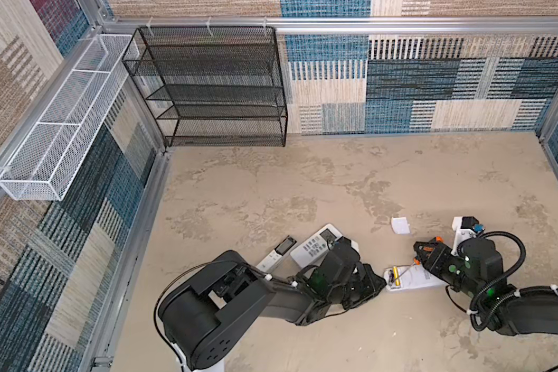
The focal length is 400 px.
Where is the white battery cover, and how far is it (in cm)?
(400, 224), 104.1 cm
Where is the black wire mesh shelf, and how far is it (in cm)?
(209, 85), 112.5 cm
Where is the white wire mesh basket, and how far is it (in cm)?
(56, 138), 75.5 cm
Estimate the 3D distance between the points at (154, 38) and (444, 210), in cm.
84.5
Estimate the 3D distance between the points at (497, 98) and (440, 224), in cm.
44.5
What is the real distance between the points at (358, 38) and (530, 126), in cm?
65.1
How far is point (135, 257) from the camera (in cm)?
100.8
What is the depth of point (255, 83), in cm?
113.1
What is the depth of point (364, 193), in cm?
110.4
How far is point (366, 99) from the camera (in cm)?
119.0
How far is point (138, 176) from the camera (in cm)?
114.3
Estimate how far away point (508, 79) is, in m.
1.153
